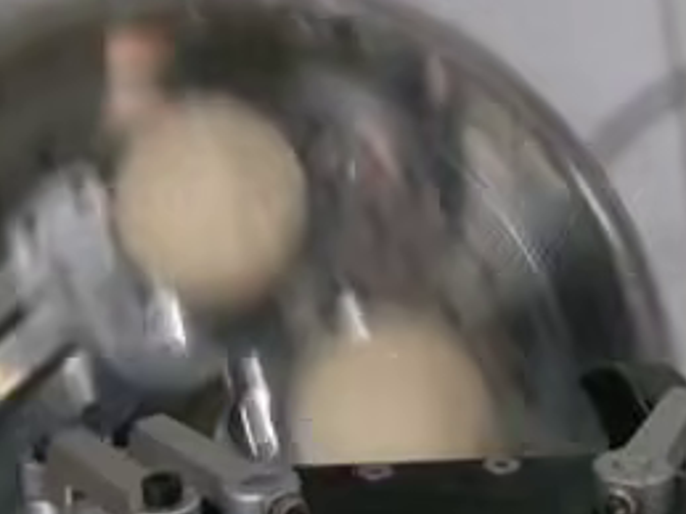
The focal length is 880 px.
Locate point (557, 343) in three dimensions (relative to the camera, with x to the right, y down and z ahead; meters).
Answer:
(0.083, 0.033, 0.340)

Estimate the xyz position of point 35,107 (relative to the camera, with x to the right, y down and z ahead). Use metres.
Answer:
(-0.114, -0.056, 0.323)

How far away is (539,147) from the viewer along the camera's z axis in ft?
1.065

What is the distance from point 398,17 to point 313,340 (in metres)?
0.126

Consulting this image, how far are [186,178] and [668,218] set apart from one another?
37.7 centimetres

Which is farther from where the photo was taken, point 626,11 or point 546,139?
point 626,11

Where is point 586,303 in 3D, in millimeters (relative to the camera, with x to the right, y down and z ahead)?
(92, 17, 328)

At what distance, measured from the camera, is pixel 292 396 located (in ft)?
1.070

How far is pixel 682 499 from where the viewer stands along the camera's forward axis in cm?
15.9

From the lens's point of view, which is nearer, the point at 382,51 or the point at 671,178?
the point at 382,51

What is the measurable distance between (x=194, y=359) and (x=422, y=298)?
91 millimetres

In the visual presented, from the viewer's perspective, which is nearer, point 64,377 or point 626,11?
point 64,377

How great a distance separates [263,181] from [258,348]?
2.51 inches

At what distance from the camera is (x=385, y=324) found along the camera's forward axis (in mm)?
336

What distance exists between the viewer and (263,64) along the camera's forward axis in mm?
332

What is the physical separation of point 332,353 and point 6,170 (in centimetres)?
14.1

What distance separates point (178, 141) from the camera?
1.072 ft

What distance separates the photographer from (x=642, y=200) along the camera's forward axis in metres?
0.580

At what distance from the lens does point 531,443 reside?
337 millimetres

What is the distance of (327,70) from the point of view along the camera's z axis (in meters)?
0.335

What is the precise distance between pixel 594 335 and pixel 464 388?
0.174ft
